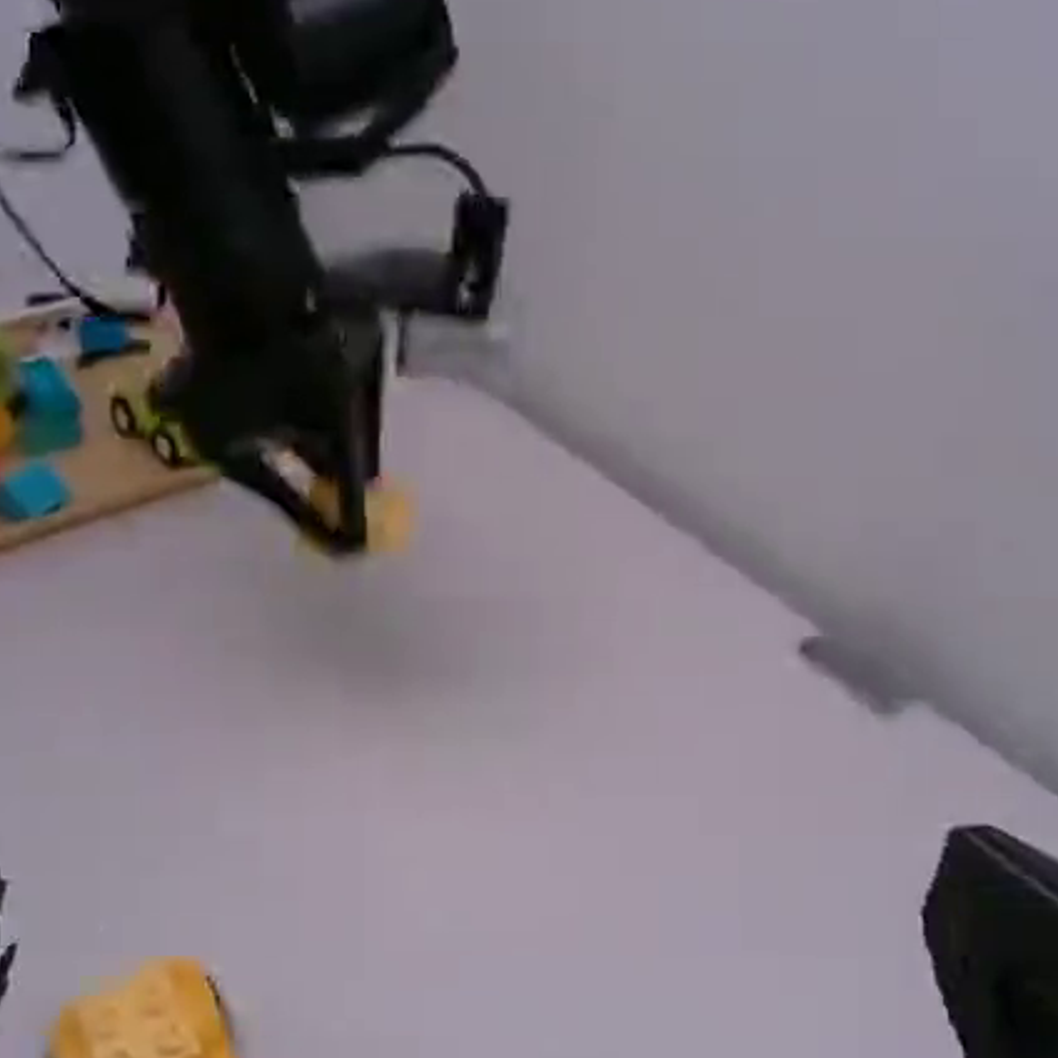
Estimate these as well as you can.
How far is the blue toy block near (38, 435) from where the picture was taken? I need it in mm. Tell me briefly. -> 656 millimetres, roughly.
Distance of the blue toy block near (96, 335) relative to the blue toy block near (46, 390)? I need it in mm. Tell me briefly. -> About 88 millimetres apart.
